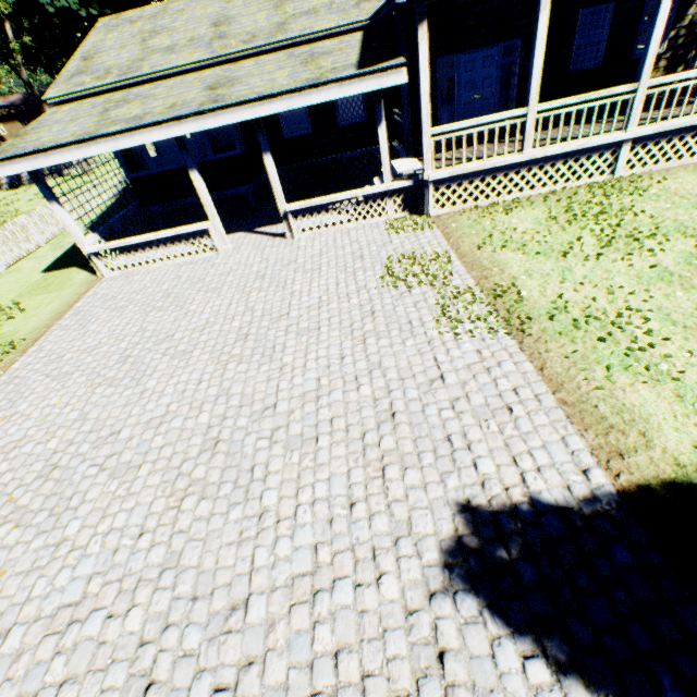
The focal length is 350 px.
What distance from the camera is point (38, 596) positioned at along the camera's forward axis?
3738mm

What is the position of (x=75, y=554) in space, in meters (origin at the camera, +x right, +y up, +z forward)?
(-3.15, -2.38, 4.02)

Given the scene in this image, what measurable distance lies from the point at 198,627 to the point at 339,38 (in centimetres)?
1338

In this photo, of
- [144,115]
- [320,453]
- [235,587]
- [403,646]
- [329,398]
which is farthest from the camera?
[144,115]

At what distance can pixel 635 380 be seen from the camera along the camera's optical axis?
442cm

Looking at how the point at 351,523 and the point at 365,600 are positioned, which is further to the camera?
the point at 351,523

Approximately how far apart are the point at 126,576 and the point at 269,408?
245 centimetres

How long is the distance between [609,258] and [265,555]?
7.55 metres

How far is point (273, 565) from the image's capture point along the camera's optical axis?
3.54 meters

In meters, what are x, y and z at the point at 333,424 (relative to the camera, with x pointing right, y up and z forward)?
(-0.20, -1.04, 4.78)

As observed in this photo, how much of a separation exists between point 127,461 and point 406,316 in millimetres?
4938

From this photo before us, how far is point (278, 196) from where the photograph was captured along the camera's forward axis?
9625 millimetres

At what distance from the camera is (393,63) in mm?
7523

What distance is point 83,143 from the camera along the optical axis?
8.11 meters

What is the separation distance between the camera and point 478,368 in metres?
5.06

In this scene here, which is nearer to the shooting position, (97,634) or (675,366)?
(97,634)

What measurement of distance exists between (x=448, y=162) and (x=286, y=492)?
9708mm

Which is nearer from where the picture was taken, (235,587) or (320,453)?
(235,587)

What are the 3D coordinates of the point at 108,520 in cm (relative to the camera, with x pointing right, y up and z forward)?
(-296, -211, 429)

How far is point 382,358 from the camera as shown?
561cm

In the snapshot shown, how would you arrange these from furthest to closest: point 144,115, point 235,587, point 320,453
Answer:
point 144,115 → point 320,453 → point 235,587

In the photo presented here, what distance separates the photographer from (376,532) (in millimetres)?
3602

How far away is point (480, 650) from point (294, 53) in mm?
12983
